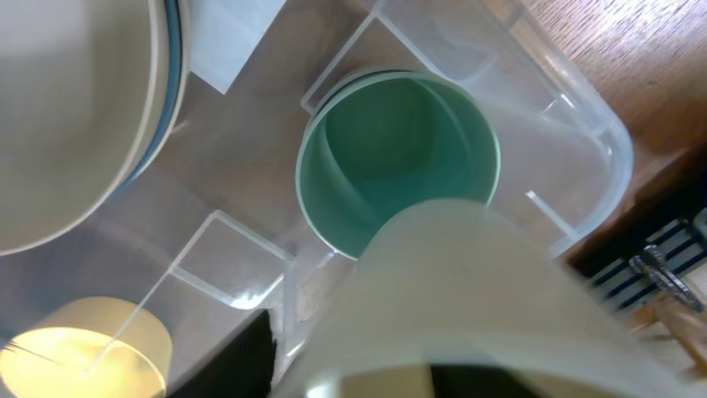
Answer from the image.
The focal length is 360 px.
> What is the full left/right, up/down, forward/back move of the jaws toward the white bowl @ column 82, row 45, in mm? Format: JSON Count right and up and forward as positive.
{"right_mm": -146, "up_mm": 63, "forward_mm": 136}
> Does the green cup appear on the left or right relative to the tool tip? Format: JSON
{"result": "right"}
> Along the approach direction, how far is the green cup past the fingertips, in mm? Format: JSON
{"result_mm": 161}
